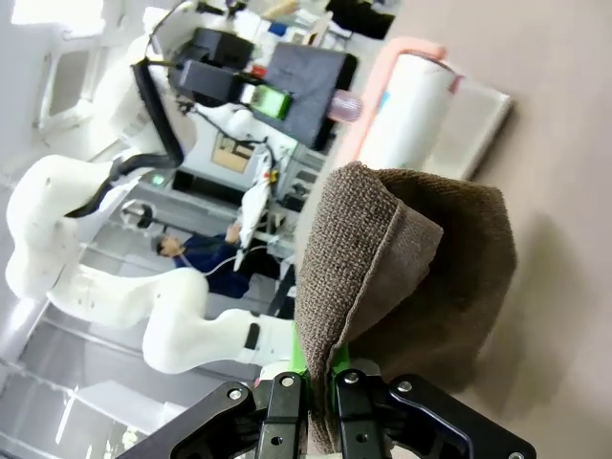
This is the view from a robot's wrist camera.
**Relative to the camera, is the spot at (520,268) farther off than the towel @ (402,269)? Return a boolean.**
True

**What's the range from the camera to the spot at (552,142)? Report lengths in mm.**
Around 188 mm

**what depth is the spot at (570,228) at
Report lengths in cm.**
Around 16.2 cm

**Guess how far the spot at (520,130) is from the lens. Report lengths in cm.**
Around 22.5 cm

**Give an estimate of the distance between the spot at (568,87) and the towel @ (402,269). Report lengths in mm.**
Around 198 mm

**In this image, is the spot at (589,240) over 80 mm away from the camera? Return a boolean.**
True

